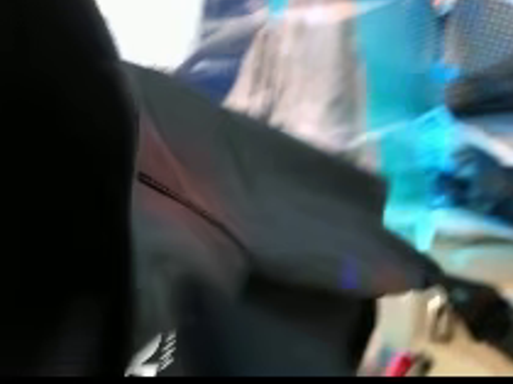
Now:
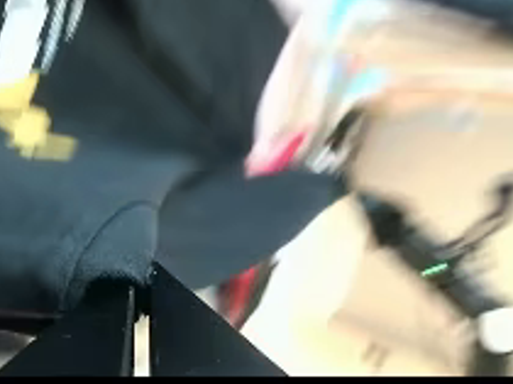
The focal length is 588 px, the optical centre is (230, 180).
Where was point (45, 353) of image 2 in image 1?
on the gripper
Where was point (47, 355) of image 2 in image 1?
on the gripper
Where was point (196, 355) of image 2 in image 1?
on the gripper
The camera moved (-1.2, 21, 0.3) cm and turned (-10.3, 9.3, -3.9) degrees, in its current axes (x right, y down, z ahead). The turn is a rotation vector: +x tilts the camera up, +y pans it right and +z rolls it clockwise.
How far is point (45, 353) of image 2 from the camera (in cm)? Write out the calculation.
Match in image 1: it moves with the camera, so can't triangulate
Depth by eye: about 10.6 cm
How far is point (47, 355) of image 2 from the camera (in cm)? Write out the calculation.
Match in image 1: it moves with the camera, so can't triangulate
Depth by eye: about 10.5 cm
